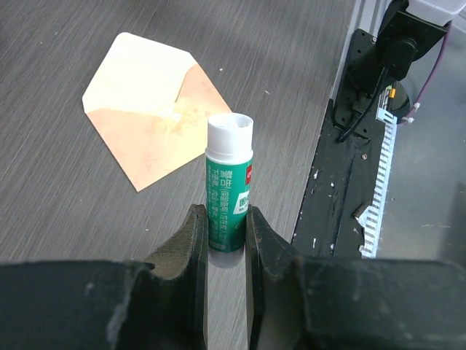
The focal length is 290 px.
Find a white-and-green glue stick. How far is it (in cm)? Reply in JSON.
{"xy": [228, 152], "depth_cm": 10.6}
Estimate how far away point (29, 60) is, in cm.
33.1
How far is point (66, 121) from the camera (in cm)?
32.6
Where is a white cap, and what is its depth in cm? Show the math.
Position in the image: (228, 129)
Edges: (207, 133), (251, 135)
Size in the image = √((251 - 207)² + (135 - 133)²) = 44 px
Physical size ≈ 1.7 cm
Distance = focal length × physical size / size in the image = 290 × 1.7 / 44 = 11.2 cm
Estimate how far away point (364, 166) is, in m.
0.43
